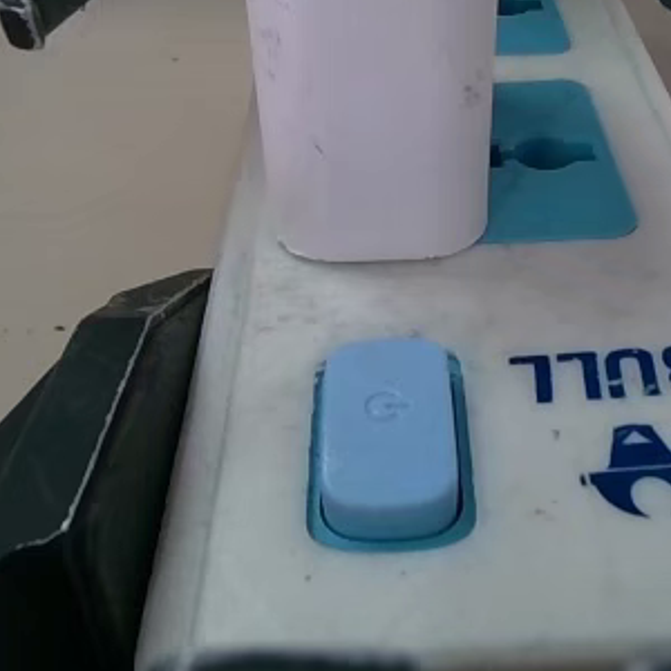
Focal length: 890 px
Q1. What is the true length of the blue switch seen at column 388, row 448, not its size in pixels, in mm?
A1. 17 mm.

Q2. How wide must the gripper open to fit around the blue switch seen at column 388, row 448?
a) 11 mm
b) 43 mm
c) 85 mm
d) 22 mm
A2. a)

